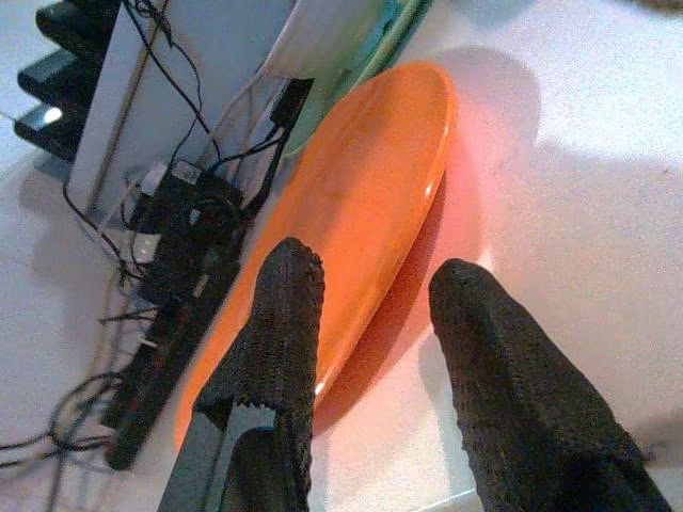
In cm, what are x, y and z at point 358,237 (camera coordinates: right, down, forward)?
(0.9, -1.2, 20.0)

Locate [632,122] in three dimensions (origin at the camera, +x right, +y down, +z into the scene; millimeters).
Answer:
(69, -34, 98)

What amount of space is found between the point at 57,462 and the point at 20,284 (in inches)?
9.80

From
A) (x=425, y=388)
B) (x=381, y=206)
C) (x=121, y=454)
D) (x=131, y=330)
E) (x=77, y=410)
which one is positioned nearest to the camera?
(x=425, y=388)

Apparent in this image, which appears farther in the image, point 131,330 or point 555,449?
point 131,330

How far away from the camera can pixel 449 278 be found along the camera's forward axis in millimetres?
94

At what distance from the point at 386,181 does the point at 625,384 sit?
0.141 m

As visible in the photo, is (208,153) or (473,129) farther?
(208,153)

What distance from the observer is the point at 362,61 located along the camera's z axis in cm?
32.5

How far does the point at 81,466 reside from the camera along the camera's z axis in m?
0.507

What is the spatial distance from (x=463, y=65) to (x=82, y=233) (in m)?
0.670

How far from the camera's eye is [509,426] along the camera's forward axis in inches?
2.59

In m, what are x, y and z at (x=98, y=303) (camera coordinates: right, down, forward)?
(-0.354, 0.058, 0.626)

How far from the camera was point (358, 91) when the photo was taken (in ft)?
0.859

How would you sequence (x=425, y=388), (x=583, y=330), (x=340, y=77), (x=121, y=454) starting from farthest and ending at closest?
1. (x=121, y=454)
2. (x=340, y=77)
3. (x=425, y=388)
4. (x=583, y=330)

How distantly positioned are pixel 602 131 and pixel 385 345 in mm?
86

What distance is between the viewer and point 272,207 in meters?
0.433

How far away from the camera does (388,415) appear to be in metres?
0.125

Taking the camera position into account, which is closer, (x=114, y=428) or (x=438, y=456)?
(x=438, y=456)

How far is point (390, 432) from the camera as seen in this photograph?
121 millimetres

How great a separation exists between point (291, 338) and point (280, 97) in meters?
0.505

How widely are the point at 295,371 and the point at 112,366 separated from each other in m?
0.618

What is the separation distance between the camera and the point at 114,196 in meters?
0.682
